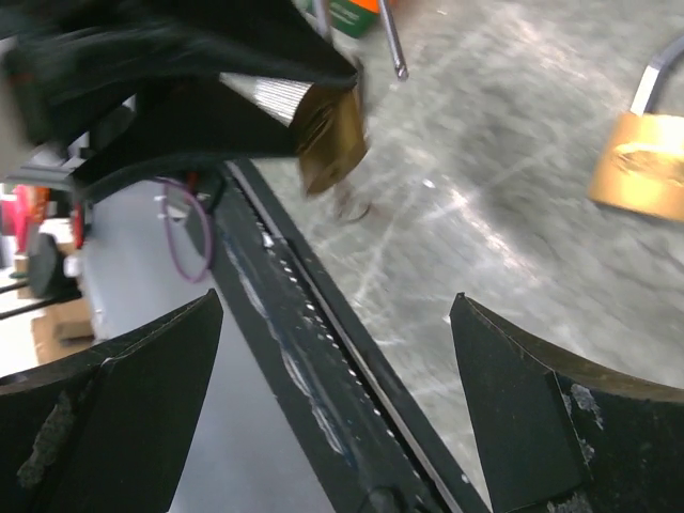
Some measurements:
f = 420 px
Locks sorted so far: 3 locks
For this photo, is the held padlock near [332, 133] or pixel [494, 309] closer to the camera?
held padlock near [332, 133]

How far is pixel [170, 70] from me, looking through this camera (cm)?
15

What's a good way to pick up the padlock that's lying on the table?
Grip its body from both sides.

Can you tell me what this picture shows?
A robot's-eye view of black gripper fingers over a mottled grey tabletop, with brass padlocks, one of them at another black gripper, and some clutter in the background.

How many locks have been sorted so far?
3 locks

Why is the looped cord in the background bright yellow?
It isn't yellow; it's purple.

